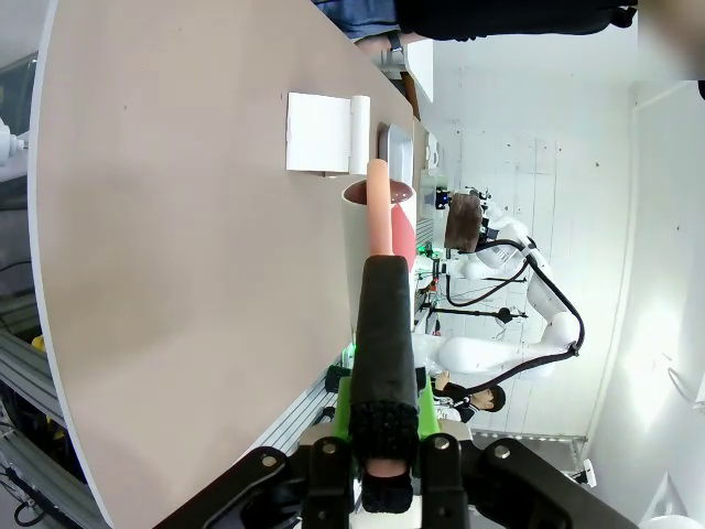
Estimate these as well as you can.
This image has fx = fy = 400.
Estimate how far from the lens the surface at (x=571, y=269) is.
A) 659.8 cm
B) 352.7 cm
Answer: B) 352.7 cm
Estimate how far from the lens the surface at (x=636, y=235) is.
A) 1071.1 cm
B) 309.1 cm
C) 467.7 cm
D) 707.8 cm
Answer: B) 309.1 cm
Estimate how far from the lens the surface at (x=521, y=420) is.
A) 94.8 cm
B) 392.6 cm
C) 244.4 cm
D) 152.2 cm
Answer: B) 392.6 cm
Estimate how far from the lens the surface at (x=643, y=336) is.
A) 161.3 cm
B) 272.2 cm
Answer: B) 272.2 cm
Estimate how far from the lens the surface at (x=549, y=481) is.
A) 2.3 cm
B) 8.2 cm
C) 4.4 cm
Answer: B) 8.2 cm
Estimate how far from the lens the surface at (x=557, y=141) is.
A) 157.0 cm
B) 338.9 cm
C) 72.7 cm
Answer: B) 338.9 cm
